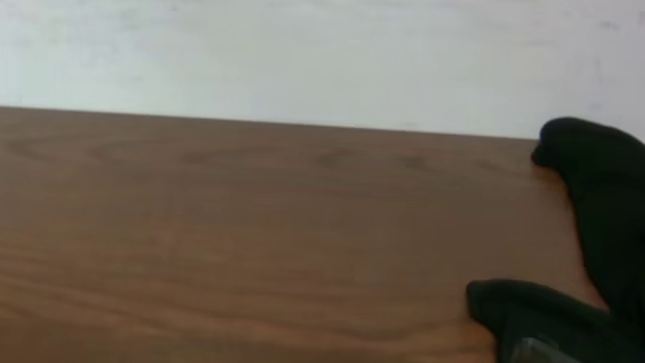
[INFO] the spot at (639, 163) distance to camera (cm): 52.5
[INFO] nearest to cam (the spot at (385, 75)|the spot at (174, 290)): spot at (174, 290)
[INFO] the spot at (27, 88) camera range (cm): 59.9
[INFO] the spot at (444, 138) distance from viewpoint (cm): 62.0
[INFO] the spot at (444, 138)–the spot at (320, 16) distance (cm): 19.8
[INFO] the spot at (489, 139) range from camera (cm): 62.5
